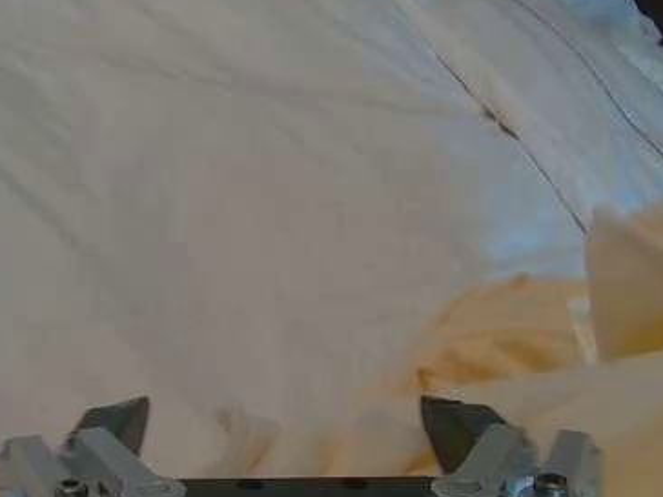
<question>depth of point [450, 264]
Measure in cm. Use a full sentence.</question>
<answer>Along the camera's viewing axis, point [450, 264] is 53.3 cm out.</answer>
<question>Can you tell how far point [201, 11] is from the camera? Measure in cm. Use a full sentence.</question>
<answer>From where the picture was taken, point [201, 11] is about 59.0 cm away.</answer>
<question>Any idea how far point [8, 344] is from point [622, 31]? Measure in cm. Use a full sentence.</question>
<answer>From point [8, 344] to point [622, 31] it is 167.1 cm.</answer>
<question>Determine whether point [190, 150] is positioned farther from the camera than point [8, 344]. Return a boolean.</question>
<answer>true</answer>
